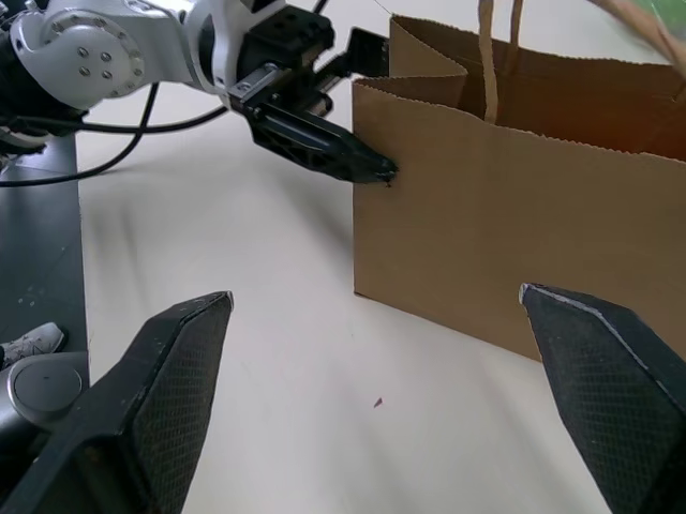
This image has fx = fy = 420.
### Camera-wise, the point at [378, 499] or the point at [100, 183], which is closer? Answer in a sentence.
Of the point at [378, 499] and the point at [100, 183], the shallower in depth is the point at [378, 499].

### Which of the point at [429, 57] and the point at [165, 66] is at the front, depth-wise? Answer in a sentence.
Looking at the point at [429, 57] and the point at [165, 66], the camera sits closer to the point at [429, 57].

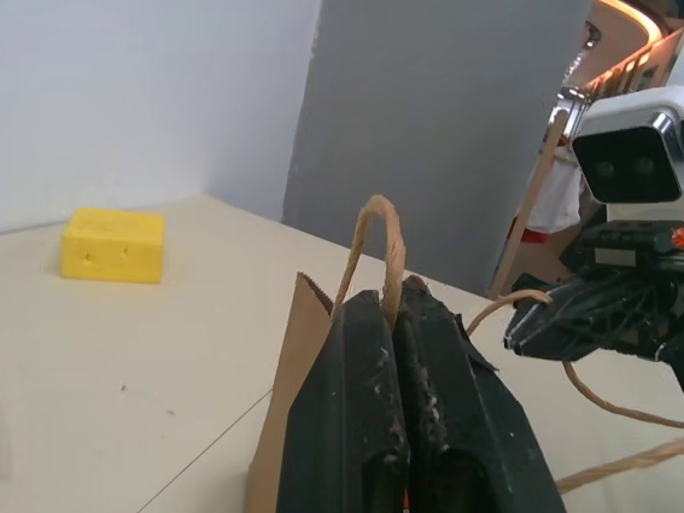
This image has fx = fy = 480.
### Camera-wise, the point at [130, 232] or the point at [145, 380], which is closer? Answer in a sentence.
Of the point at [130, 232] and the point at [145, 380], the shallower in depth is the point at [145, 380].

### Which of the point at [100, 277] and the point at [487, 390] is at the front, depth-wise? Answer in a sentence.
Looking at the point at [100, 277] and the point at [487, 390], the camera sits closer to the point at [487, 390].

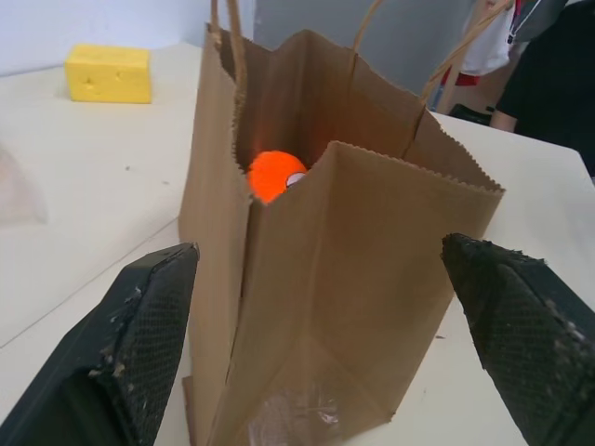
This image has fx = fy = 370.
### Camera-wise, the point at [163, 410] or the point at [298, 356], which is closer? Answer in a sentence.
Of the point at [163, 410] and the point at [298, 356], the shallower in depth is the point at [163, 410].

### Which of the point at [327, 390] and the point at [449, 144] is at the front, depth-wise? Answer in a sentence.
Looking at the point at [327, 390] and the point at [449, 144], the camera sits closer to the point at [449, 144].

